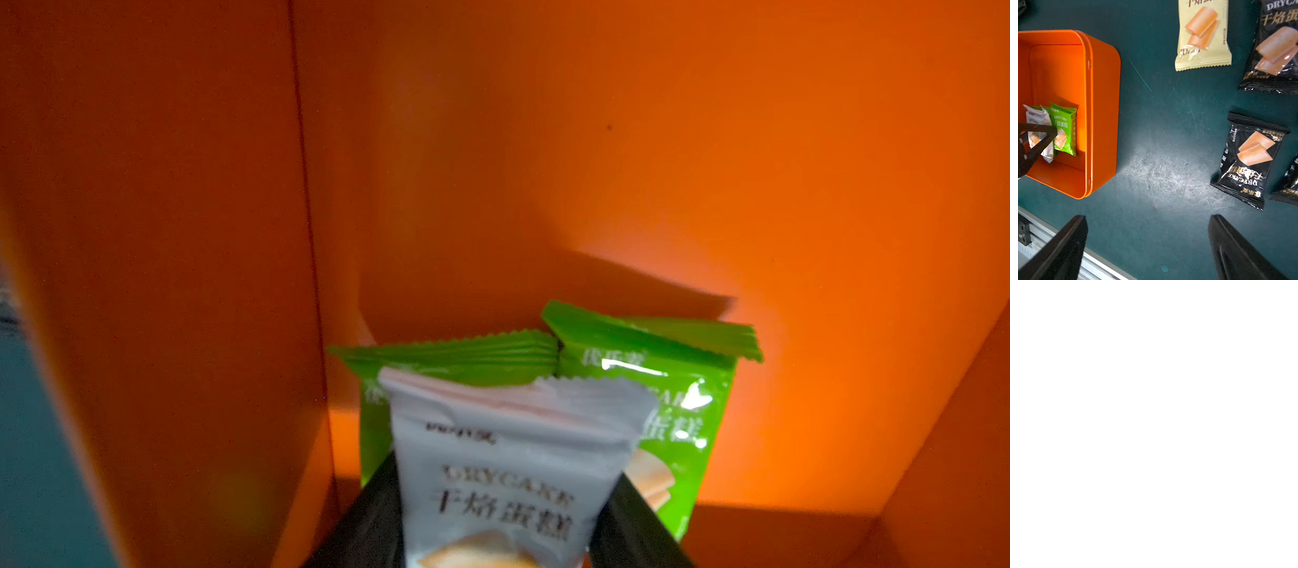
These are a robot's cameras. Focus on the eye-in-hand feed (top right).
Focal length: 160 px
Forward gap along the approach axis between gripper tips and the white cookie packet at [1035, 118]? Give it in inches. Roughly 6.6 inches
Would lining up on the white cookie packet at [1035, 118] mean heading right? No
